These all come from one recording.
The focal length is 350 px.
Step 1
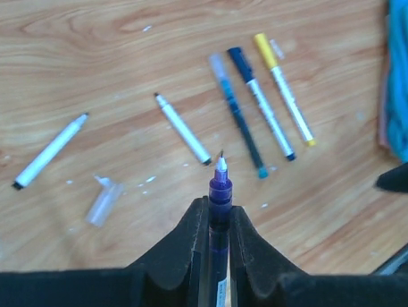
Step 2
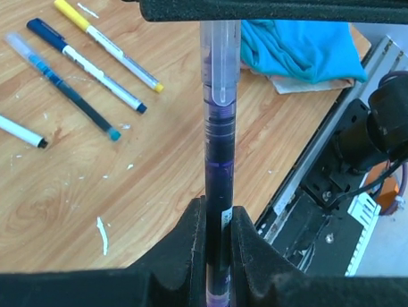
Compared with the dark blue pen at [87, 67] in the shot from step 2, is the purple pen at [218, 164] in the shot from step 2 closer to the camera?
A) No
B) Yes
B

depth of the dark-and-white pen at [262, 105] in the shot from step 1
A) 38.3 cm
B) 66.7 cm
A

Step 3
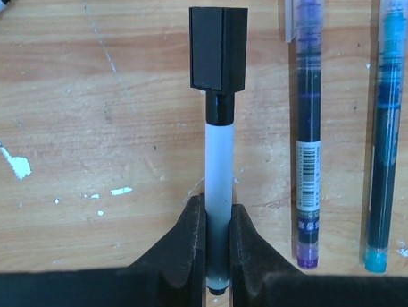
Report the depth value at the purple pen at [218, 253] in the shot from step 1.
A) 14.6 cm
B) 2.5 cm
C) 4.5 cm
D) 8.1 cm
A

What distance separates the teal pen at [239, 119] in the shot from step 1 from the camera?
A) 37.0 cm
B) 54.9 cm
A

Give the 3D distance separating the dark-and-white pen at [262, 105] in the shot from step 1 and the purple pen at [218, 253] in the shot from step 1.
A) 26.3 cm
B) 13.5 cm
A

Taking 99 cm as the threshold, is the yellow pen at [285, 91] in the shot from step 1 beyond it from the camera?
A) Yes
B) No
B

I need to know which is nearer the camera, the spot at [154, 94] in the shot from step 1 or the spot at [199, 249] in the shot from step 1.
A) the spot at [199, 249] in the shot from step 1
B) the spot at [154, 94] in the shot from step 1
A

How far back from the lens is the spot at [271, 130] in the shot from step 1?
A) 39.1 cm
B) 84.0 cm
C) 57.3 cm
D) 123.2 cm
A

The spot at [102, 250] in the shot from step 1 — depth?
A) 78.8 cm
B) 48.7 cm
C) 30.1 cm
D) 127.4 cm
C

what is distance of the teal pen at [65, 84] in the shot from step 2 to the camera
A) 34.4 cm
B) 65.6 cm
A

